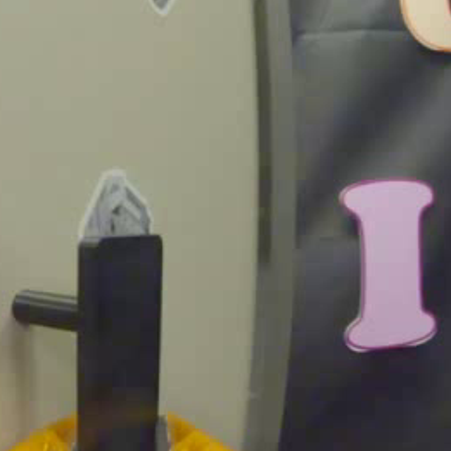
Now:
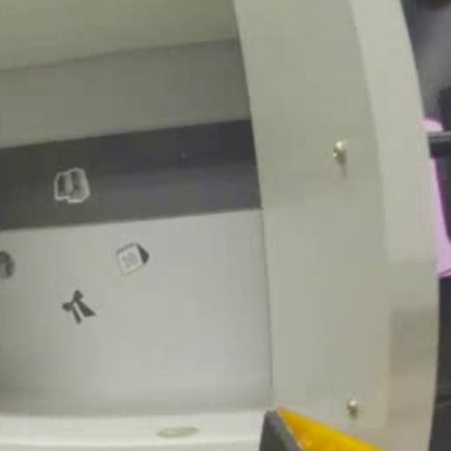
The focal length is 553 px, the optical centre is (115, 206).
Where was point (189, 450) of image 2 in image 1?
out of view
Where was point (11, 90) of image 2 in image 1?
out of view
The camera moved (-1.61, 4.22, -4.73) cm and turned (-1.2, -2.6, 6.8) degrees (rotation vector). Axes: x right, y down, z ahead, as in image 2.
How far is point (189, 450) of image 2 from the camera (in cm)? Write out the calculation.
Match in image 1: out of view, so can't triangulate
Depth by eye: about 44.7 cm
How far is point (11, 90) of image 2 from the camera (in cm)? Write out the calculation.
Match in image 1: out of view, so can't triangulate
Depth by eye: about 73.4 cm
